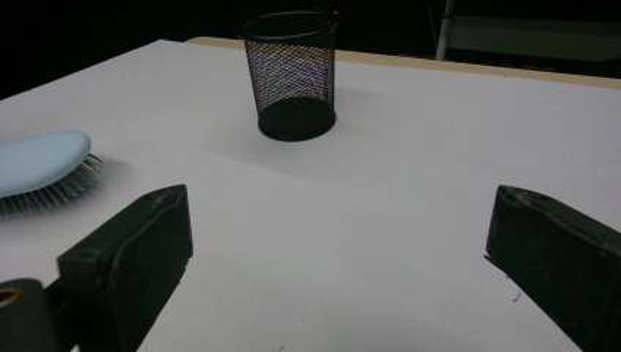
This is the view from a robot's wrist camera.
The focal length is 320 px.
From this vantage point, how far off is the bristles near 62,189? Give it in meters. Around 0.268 meters.
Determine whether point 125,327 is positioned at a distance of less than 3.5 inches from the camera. Yes
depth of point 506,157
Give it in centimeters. Roughly 27.0 centimeters from the viewpoint.
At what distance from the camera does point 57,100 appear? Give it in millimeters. 429 millimeters.
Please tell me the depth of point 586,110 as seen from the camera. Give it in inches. It's about 12.5 inches away.
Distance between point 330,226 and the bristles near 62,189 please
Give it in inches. Estimated: 9.0 inches.
